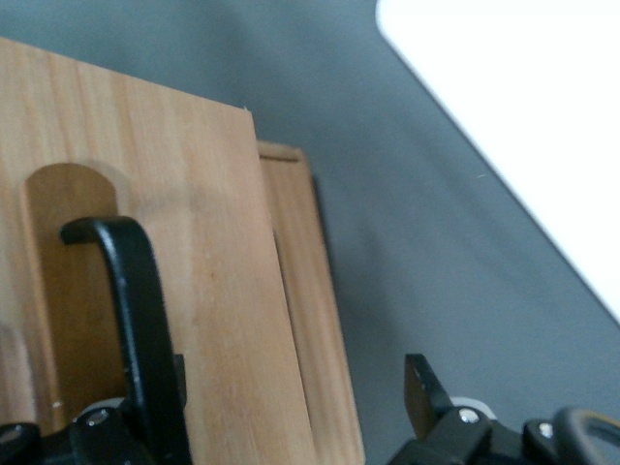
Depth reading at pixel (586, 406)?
276mm.
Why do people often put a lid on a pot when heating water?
A lid traps heat, so the water boils sooner.
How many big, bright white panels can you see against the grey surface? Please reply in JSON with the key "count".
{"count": 1}
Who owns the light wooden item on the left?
Can't tell from the photo
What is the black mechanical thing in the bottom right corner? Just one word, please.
Gripper
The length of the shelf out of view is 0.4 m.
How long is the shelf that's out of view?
0.4 m
